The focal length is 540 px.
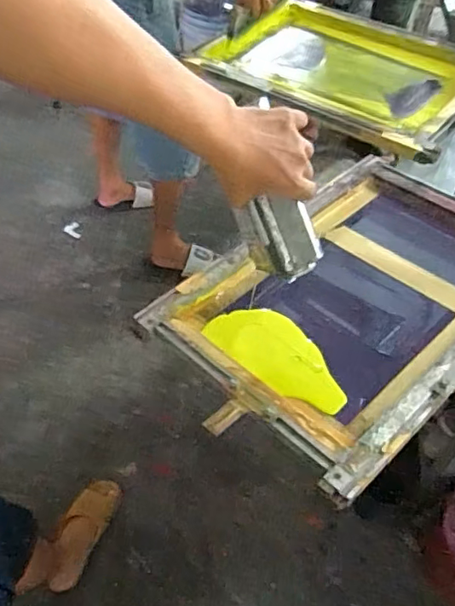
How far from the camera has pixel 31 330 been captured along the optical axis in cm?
171.1

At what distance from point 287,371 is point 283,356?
0.97 inches

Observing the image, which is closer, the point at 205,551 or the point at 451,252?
the point at 451,252

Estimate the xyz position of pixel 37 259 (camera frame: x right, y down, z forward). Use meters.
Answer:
(-0.673, -0.149, 1.945)

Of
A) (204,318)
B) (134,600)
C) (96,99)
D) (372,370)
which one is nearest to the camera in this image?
(96,99)

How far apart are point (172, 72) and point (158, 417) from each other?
1.211 m

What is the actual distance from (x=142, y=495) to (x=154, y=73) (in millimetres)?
1184

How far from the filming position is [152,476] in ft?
4.604

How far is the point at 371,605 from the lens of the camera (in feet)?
3.979

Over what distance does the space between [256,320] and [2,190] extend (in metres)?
1.691

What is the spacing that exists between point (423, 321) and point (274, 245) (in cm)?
33.2

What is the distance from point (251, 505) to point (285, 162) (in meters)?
1.060

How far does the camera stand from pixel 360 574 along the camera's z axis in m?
1.253

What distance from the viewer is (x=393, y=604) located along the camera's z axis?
1208 millimetres

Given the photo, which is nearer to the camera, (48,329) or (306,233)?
(306,233)

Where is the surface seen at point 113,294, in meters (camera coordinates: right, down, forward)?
(-0.378, -0.025, 1.810)

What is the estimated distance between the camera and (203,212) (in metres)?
2.055

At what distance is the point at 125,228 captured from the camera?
6.551ft

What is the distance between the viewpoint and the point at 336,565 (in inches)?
49.97

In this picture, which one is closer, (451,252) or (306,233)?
(306,233)

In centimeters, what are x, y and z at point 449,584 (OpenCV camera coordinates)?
(53.4, 67.5, 122.2)

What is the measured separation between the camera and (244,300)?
840mm

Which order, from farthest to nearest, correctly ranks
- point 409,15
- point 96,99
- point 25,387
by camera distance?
point 409,15 → point 25,387 → point 96,99
